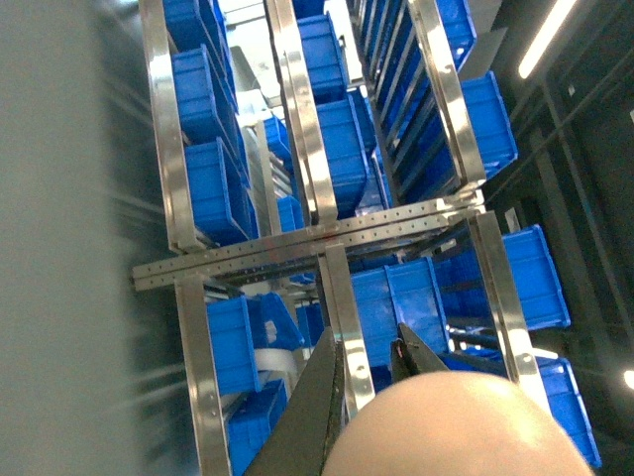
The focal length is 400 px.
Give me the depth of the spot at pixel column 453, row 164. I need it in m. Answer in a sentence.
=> The camera's distance to the spot at pixel column 453, row 164 comes out to 1.48 meters.
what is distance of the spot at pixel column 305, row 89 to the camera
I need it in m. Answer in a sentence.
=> From the viewpoint of this photo, the spot at pixel column 305, row 89 is 1.58 meters away.
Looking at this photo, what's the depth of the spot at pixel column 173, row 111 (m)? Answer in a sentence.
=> The spot at pixel column 173, row 111 sits 1.65 meters from the camera.
